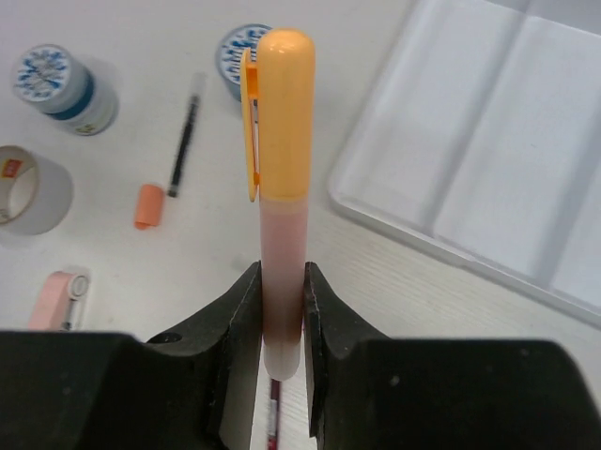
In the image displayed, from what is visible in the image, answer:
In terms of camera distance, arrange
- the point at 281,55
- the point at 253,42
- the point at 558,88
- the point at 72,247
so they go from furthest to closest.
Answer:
the point at 72,247 → the point at 558,88 → the point at 253,42 → the point at 281,55

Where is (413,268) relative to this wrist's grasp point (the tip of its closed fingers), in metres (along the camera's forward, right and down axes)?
(0.190, 0.110, 0.019)

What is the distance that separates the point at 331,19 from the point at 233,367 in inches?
16.43

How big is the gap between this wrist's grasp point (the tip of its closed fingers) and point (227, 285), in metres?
0.223

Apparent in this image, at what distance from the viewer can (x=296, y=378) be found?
0.335 metres

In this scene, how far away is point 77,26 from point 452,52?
0.433 metres

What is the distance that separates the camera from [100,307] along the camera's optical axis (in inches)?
14.63

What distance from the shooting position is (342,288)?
0.344 meters

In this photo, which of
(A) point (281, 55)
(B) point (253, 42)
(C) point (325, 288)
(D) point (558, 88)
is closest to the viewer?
(A) point (281, 55)

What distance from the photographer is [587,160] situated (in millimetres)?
331

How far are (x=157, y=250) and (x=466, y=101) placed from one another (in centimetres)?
34.2

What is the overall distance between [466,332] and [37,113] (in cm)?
51.7

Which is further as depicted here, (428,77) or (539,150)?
(428,77)

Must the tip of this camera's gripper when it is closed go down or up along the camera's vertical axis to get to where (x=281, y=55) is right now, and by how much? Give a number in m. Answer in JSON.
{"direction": "up", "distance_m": 0.056}

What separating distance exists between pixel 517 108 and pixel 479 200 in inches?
3.91

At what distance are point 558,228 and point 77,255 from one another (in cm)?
47.0

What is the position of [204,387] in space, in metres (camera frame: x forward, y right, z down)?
(0.050, -0.013, 0.022)

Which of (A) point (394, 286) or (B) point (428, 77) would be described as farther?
(B) point (428, 77)

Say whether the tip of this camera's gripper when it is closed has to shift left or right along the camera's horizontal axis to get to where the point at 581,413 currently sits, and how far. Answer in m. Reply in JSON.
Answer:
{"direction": "right", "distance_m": 0.030}

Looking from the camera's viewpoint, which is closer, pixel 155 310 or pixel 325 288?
pixel 325 288

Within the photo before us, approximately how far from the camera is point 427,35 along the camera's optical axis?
37.5 centimetres

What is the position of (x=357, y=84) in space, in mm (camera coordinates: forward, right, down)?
(378, 58, -151)

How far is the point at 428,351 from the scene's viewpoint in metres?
0.033

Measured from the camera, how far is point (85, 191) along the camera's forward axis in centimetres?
39.7

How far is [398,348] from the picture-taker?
34 mm

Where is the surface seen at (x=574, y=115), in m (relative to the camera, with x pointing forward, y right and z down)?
(0.341, 0.256, -0.108)

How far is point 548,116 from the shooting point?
34.4cm
